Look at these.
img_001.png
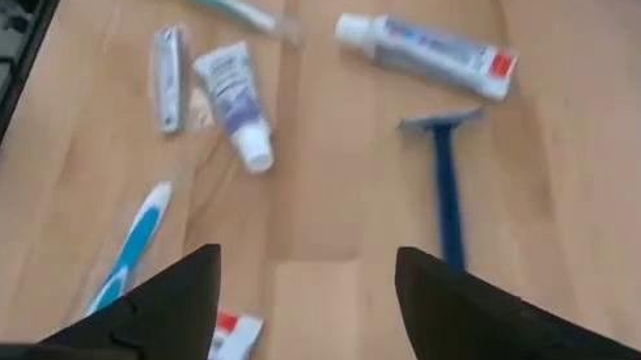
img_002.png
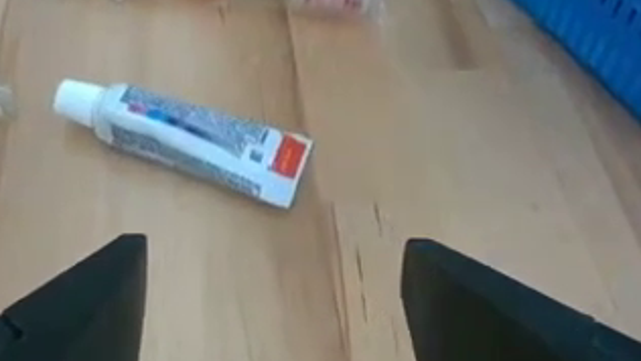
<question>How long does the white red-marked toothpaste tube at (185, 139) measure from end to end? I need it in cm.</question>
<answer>10.2</answer>
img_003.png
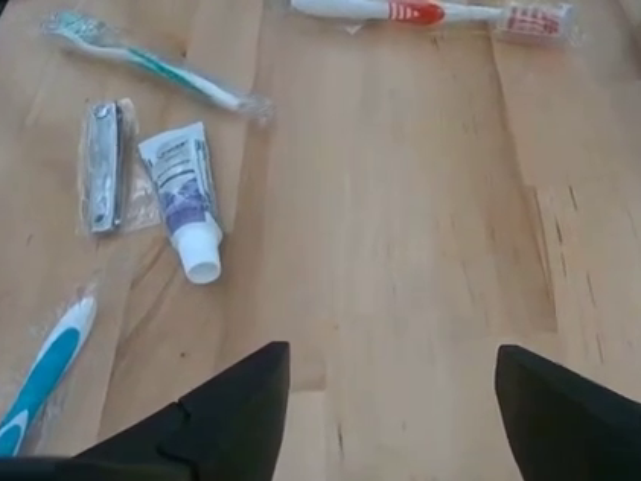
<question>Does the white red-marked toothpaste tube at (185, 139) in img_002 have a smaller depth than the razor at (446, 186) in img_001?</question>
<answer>No</answer>
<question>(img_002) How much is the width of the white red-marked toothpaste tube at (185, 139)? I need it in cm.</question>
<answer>2.6</answer>
